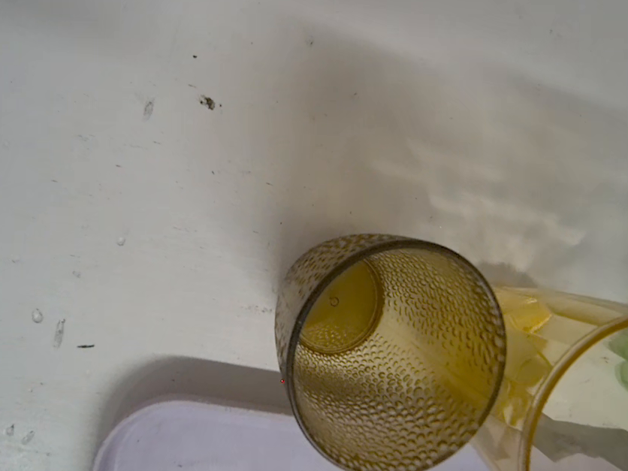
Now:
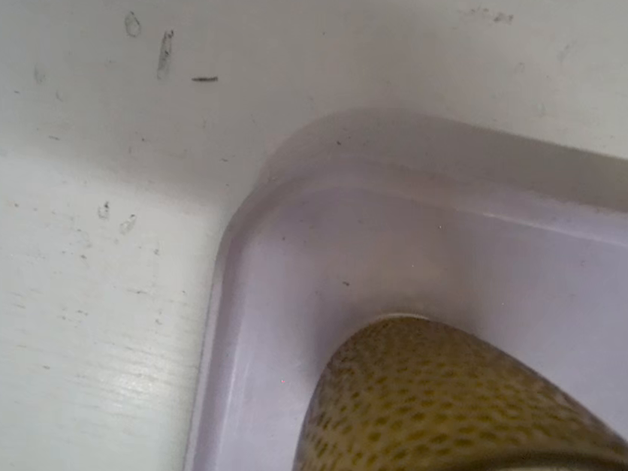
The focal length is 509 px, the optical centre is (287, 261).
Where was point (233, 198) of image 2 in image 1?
[105, 418]
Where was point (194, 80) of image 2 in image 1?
[79, 346]
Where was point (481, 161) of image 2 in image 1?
[259, 389]
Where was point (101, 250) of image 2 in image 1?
[7, 456]
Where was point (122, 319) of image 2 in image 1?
out of view
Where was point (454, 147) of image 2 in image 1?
[242, 382]
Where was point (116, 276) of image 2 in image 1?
out of view
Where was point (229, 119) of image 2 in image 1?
[101, 369]
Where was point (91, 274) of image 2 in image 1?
out of view
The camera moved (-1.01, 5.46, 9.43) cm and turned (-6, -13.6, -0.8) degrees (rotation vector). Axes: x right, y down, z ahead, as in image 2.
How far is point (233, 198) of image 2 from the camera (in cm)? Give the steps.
In image 1: (105, 418)
Lens distortion: small, but non-square pixels can throw off triangulation
Estimated depth ≈ 14.2 cm
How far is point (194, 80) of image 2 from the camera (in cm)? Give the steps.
In image 1: (79, 346)
Lens distortion: small, but non-square pixels can throw off triangulation
Estimated depth ≈ 13.4 cm
